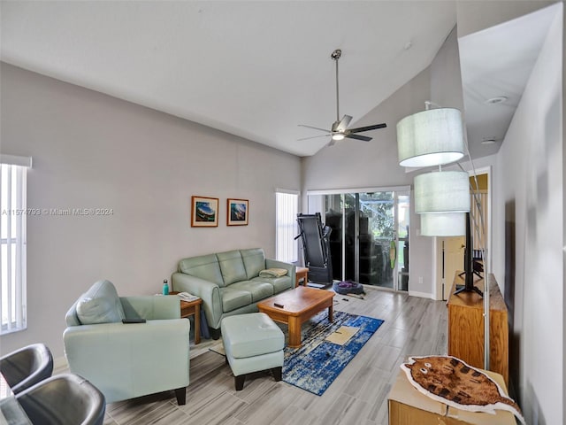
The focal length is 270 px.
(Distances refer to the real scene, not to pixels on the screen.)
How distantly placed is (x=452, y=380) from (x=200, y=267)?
3324 mm

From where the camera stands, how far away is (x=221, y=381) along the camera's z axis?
8.34 feet

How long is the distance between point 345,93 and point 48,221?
4.38 metres

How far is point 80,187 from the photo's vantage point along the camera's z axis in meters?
2.94

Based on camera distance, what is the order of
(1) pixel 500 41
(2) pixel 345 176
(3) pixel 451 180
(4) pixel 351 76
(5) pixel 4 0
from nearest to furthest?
(1) pixel 500 41, (3) pixel 451 180, (5) pixel 4 0, (4) pixel 351 76, (2) pixel 345 176

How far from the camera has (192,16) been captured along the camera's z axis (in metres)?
2.38

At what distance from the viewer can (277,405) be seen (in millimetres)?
2215

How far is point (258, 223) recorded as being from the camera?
5449 millimetres

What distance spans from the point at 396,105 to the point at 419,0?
8.36 ft

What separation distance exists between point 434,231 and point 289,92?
9.93ft

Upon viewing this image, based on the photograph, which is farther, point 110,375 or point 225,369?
point 225,369

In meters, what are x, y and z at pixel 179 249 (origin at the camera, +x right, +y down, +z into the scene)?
(-1.52, 0.54, 3.96)

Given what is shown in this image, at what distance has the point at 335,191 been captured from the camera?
6.18m

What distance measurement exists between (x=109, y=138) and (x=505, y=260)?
4610 millimetres

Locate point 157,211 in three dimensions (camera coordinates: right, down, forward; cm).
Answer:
(-172, -2, 368)

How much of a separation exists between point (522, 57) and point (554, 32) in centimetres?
27

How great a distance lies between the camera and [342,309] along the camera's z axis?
4.48m

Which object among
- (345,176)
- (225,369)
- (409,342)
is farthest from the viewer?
(345,176)

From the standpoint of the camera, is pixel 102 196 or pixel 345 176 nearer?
pixel 102 196

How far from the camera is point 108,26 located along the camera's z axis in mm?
2260

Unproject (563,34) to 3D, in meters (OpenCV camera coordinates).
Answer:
(1.05, -0.67, 1.01)

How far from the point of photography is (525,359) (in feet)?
5.84

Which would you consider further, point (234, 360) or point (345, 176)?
point (345, 176)
